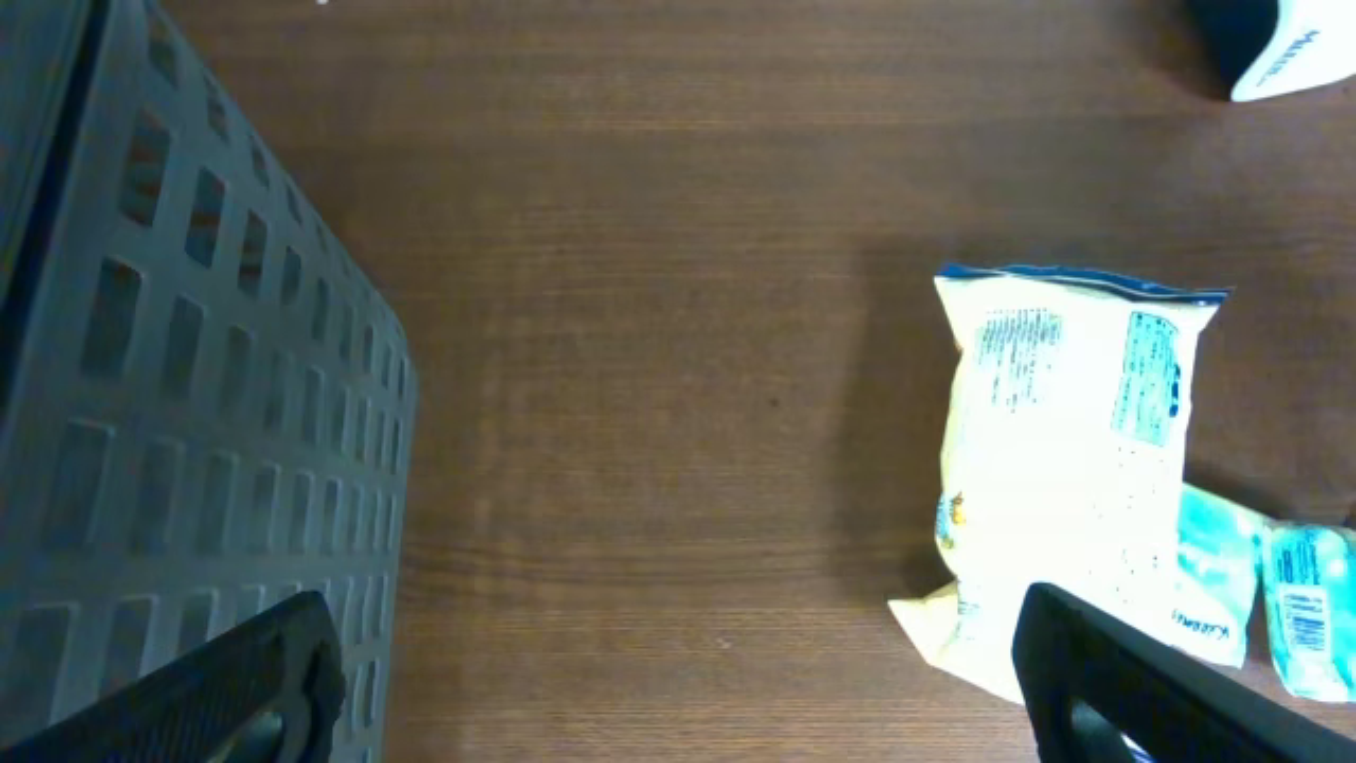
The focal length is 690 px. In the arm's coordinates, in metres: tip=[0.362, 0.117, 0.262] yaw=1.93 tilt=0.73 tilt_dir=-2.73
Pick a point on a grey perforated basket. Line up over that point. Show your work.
Grey perforated basket: pixel (208, 371)
Going straight down, the gripper lands at: (704, 588)
Error right in the picture ≈ -0.129 m
Error up in the picture ≈ 0.058 m
Picture right, in the arm's axes = (cos(yaw), sin(yaw)) = (cos(1.93), sin(1.93)) = (-0.352, 0.936)
Picture up, in the arm's axes = (-sin(yaw), cos(yaw)) = (-0.936, -0.352)
Move = error right · picture right + error up · picture up = -0.129 · (-0.352, 0.936) + 0.058 · (-0.936, -0.352) = (-0.009, -0.141) m
Goal = tip + move = (0.362, 0.117) + (-0.009, -0.141) = (0.353, -0.024) m
Distance to move = √((-0.009)² + (-0.141)²) = 0.141 m
Lined up before the move (within 0.02 m)? 0.141 ≥ 0.02, so no
